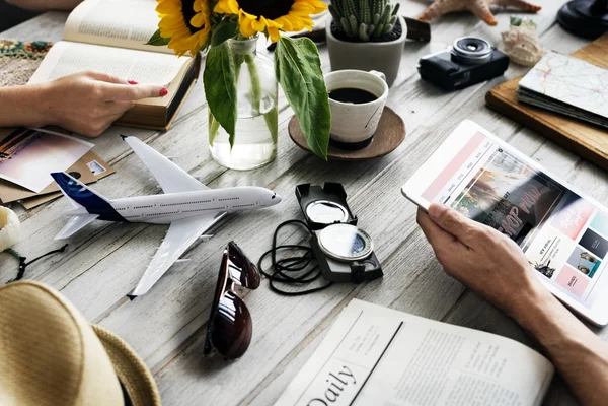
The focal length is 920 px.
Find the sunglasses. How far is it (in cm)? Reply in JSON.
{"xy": [231, 306], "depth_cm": 100.0}
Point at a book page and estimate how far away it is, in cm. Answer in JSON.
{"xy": [107, 63], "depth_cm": 132.8}
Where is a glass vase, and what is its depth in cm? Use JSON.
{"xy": [248, 112], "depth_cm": 114.3}
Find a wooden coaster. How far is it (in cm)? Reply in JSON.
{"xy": [372, 151], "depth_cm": 121.2}
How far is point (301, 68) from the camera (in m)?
1.067
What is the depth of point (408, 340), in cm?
99.7
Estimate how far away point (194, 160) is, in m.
1.224
